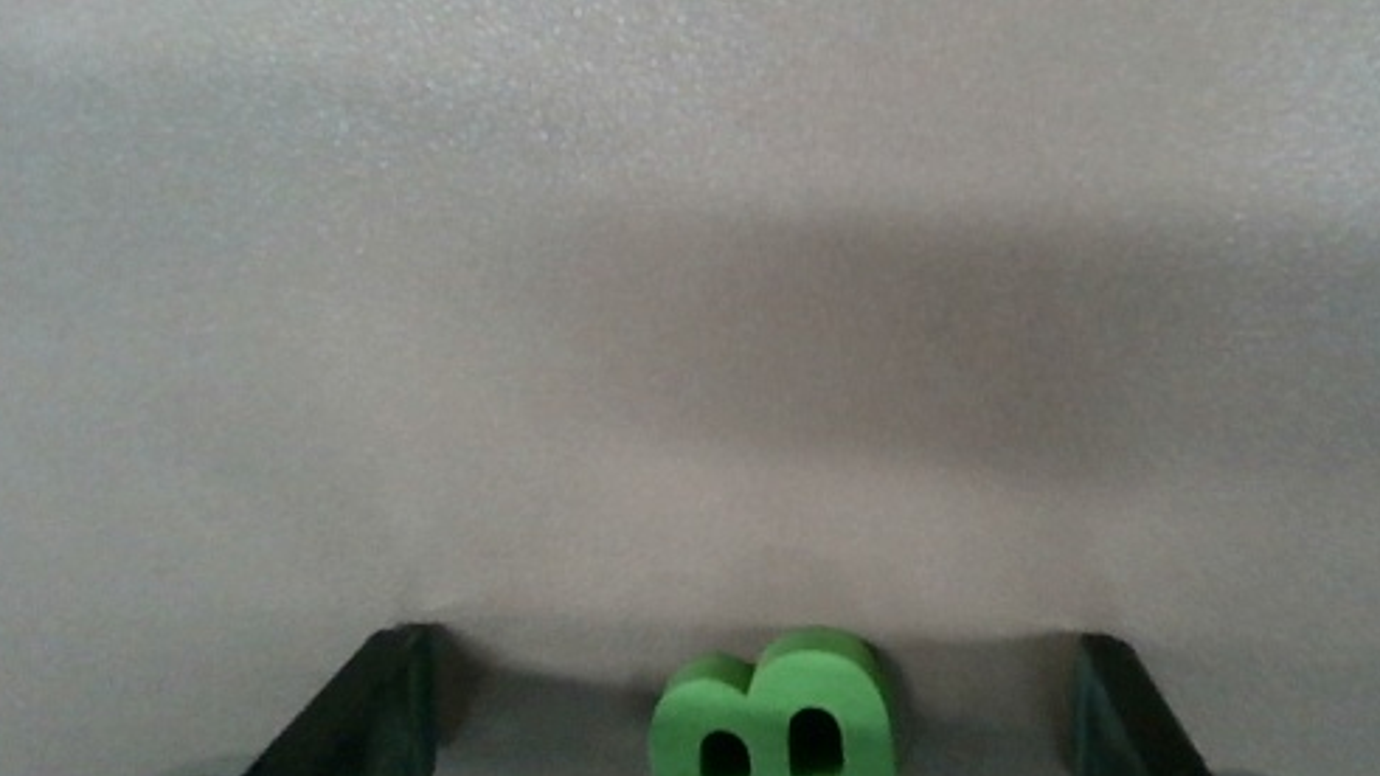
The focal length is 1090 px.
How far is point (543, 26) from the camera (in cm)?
13.5
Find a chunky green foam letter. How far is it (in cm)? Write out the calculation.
Location: (771, 746)
Opposite edges: (649, 744), (893, 727)
Span in pixels = √((893 − 649)² + (744 − 727)²) = 245 px
Real span ≈ 3.1 cm
Depth = focal length × real span ÷ span in pixels = 1090 × 3.1 ÷ 245 = 13.8 cm
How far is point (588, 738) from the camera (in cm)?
14.7
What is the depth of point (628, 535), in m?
0.143
